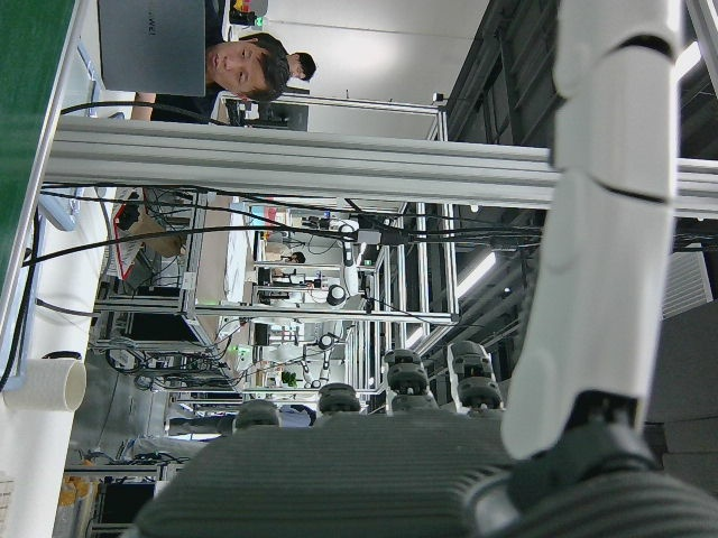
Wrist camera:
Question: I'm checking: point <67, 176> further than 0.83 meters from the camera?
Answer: no

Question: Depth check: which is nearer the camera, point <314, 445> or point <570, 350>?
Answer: point <570, 350>

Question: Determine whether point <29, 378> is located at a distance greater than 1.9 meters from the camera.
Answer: no

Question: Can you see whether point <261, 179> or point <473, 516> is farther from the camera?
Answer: point <261, 179>

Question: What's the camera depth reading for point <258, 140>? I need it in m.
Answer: about 0.520 meters

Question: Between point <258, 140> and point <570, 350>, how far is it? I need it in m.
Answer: about 0.482 meters

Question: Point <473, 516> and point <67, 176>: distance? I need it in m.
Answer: about 0.538 meters

